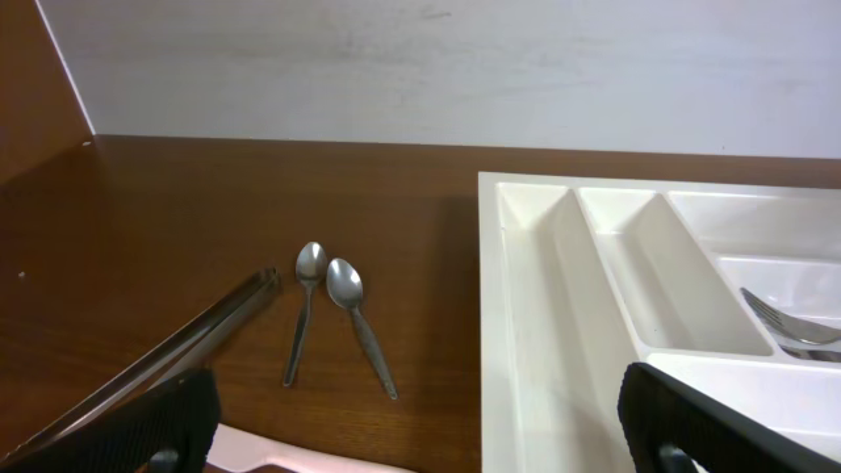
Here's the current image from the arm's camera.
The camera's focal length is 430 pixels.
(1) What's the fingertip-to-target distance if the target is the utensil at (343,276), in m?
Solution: Something like 0.260 metres.
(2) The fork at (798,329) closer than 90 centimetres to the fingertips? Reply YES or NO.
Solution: YES
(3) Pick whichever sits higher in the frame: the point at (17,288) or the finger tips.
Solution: The point at (17,288) is higher in the frame.
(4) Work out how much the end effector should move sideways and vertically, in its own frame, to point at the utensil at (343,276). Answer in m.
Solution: It's 0.064 metres left and 0.109 metres down in the gripper's frame.
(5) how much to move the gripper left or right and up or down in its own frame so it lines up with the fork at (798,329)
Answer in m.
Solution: In the gripper's frame, pointing the fingers straight at the fork at (798,329) calls for a shift of 0.289 metres right and 0.134 metres down.
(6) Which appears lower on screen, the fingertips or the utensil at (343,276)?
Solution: In the image, the fingertips appear lower than the utensil at (343,276).
